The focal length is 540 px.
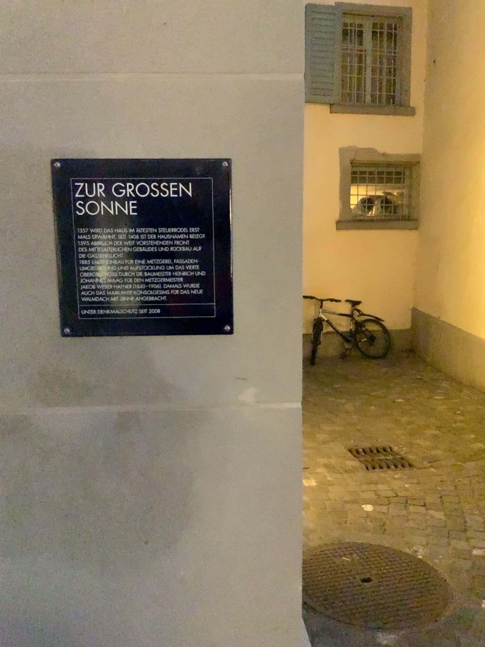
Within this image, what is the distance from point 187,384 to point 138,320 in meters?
0.13

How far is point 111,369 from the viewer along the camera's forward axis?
889 mm

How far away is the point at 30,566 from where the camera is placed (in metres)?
0.93

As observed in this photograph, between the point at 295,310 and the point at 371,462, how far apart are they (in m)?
3.29

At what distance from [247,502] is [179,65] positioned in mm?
720

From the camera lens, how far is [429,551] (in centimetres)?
267

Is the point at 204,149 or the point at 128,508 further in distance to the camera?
the point at 128,508

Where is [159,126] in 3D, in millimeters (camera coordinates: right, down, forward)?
(-128, -296, 838)

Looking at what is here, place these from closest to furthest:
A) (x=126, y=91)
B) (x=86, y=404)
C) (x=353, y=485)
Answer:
1. (x=126, y=91)
2. (x=86, y=404)
3. (x=353, y=485)

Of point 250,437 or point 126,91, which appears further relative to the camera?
point 250,437

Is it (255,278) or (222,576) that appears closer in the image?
(255,278)

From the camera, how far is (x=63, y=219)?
0.85 metres

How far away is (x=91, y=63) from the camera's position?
2.71ft

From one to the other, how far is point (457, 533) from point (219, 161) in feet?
8.86

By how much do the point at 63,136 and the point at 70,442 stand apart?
0.50 m

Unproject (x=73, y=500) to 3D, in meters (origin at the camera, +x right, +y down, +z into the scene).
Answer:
(-0.29, 0.31, 0.92)

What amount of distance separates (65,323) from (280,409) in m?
0.38

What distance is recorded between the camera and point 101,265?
2.83 ft

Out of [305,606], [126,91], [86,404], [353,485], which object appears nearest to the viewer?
[126,91]

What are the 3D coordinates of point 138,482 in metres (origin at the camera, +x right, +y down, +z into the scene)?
(-0.17, 0.28, 0.91)

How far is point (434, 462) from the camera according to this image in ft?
12.7

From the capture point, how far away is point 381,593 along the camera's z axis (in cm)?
230

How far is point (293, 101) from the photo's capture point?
84 cm
